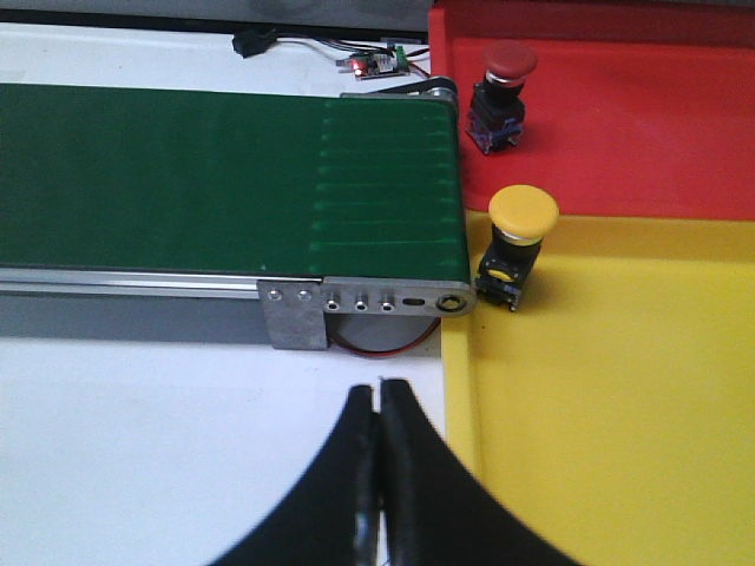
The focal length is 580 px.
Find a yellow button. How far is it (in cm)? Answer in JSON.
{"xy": [523, 211], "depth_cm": 31.6}
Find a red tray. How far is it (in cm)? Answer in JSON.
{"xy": [638, 94], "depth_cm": 49.6}
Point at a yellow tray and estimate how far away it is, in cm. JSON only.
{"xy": [602, 401], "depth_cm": 33.3}
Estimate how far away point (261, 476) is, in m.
0.307
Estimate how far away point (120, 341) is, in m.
0.354
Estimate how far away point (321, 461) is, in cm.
8.4
